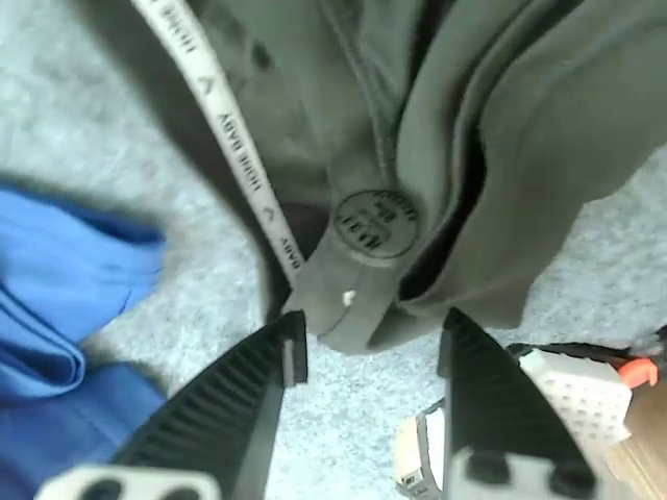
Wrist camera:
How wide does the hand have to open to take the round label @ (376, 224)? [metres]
Close to 0.024 m.
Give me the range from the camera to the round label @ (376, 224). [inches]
I'd estimate 5.6 in.
